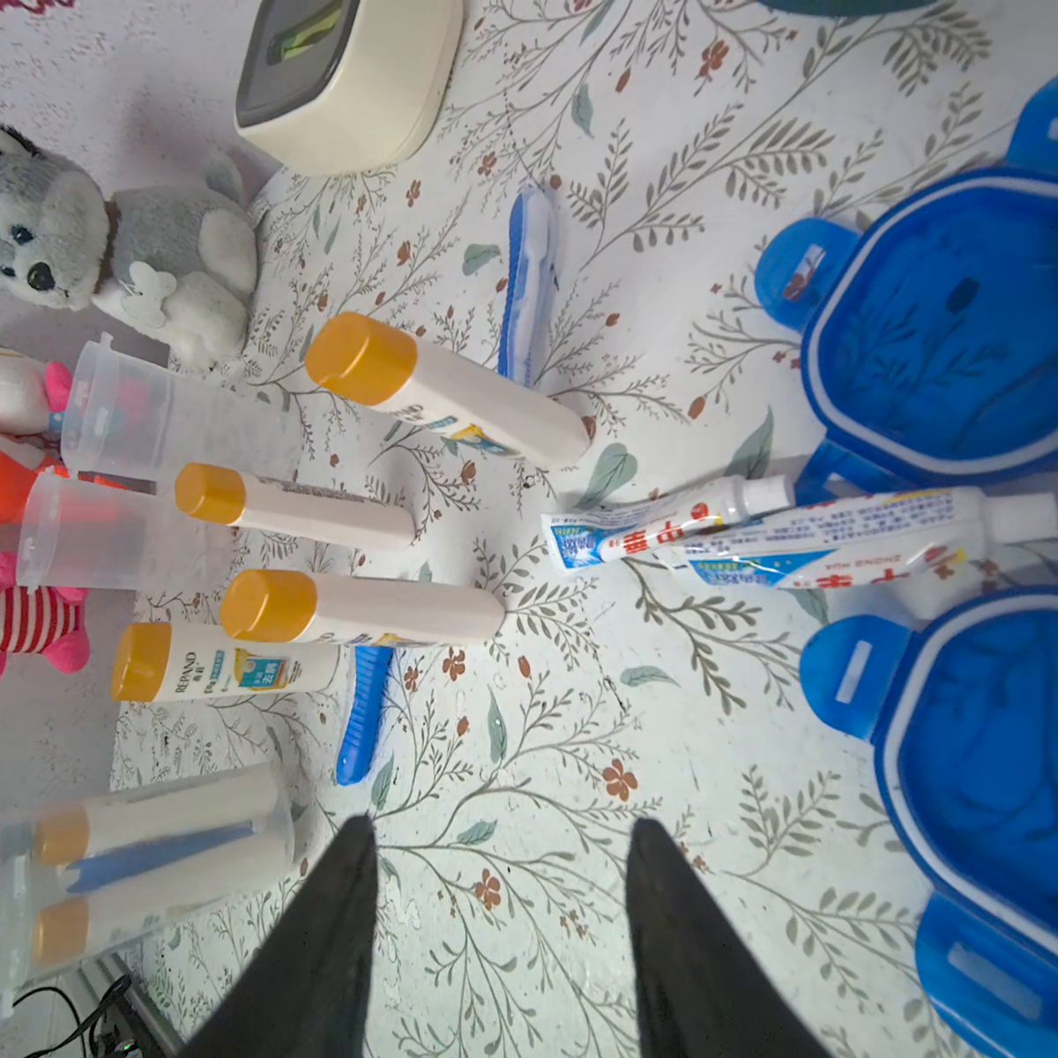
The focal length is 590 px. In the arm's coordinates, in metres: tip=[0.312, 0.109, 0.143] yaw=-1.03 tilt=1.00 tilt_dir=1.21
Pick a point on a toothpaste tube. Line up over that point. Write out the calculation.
Toothpaste tube: pixel (587, 538)
Going straight down, the gripper lands at: (797, 773)
Offset right in the image: about -0.064 m
Offset up in the image: about 0.078 m
Image right, in the arm's axes = (cos(yaw), sin(yaw)) = (cos(-1.03), sin(-1.03)) = (0.515, -0.857)
Image up, in the arm's axes = (-sin(yaw), cos(yaw)) = (0.857, 0.515)
Move = offset right * image right + offset up * image up = -0.064 * (0.515, -0.857) + 0.078 * (0.857, 0.515) = (0.034, 0.095) m
New position = tip + move = (0.312, 0.109) + (0.034, 0.095) = (0.346, 0.204) m
Length of the move = sqrt(0.034^2 + 0.095^2) = 0.101 m
Already lined up (within 0.02 m)? 0.101 >= 0.02, so no
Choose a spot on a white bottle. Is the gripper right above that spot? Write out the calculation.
White bottle: pixel (376, 365)
Going straight down, the gripper lands at: (797, 773)
Offset right in the image: about -0.075 m
Offset up in the image: about 0.116 m
Image right, in the arm's axes = (cos(yaw), sin(yaw)) = (cos(-1.03), sin(-1.03)) = (0.515, -0.857)
Image up, in the arm's axes = (-sin(yaw), cos(yaw)) = (0.857, 0.515)
Move = offset right * image right + offset up * image up = -0.075 * (0.515, -0.857) + 0.116 * (0.857, 0.515) = (0.061, 0.124) m
New position = tip + move = (0.312, 0.109) + (0.061, 0.124) = (0.373, 0.233) m
Length of the move = sqrt(0.061^2 + 0.124^2) = 0.138 m
Lined up (within 0.02 m)? 0.138 >= 0.02, so no
